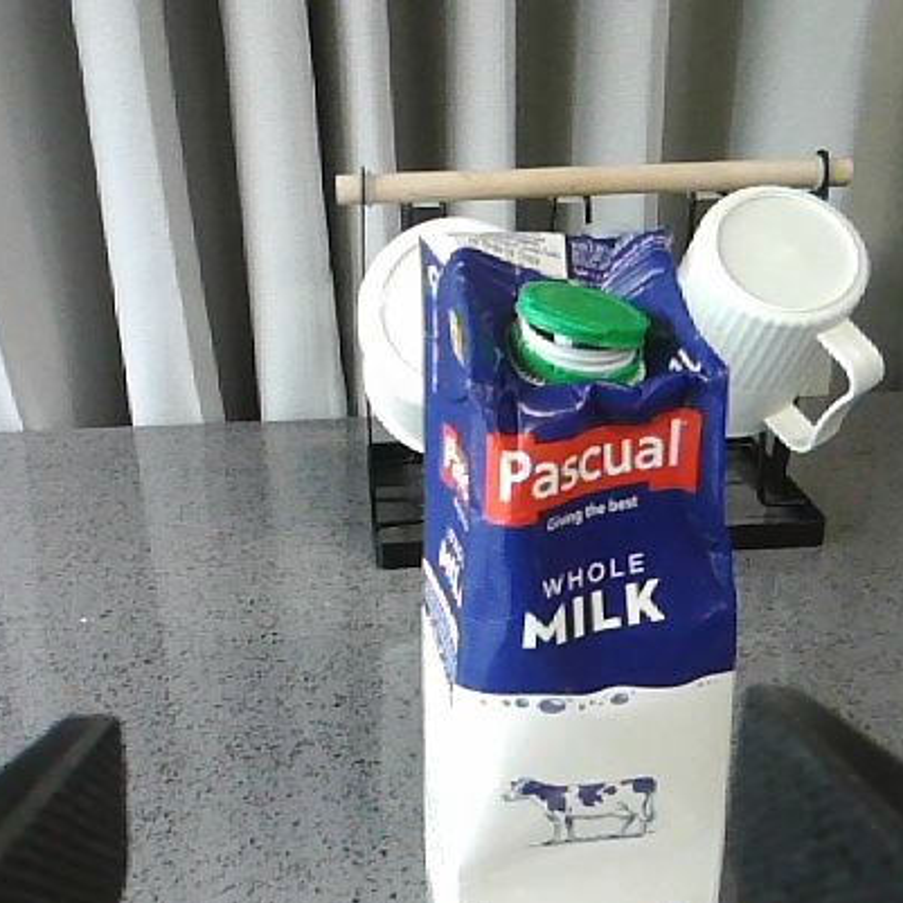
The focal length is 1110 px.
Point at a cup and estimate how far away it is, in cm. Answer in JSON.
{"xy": [775, 264], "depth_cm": 47.7}
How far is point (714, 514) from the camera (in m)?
0.253
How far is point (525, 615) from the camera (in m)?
0.245
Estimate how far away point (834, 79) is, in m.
0.632
